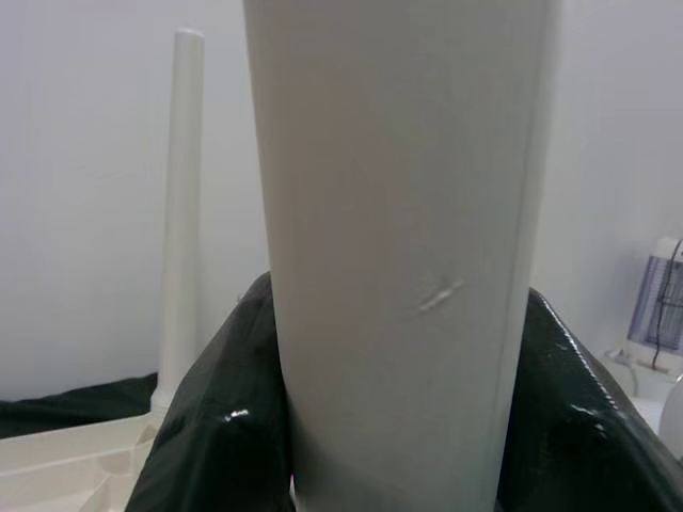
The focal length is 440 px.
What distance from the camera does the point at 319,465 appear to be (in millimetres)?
62

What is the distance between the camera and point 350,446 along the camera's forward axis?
2.31 inches

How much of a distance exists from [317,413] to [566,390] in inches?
1.27

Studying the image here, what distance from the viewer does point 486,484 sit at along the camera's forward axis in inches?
2.44

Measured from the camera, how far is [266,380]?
0.057 metres

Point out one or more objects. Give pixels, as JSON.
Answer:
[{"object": "white table leg", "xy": [407, 213]}]

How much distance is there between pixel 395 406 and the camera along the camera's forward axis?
2.20 inches

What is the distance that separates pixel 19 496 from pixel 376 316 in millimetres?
436

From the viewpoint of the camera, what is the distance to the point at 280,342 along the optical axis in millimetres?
61

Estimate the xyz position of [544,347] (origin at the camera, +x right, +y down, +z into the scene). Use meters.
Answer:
(0.028, 0.013, 0.061)

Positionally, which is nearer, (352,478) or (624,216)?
(352,478)

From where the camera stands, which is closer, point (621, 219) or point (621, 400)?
point (621, 400)

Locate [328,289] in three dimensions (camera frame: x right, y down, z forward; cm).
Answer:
(-0.2, 0.4, 5.5)

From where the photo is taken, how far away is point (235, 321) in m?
0.069

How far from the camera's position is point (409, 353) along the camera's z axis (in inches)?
2.14

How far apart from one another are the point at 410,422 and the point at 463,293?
18 millimetres

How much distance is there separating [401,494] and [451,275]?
0.032m
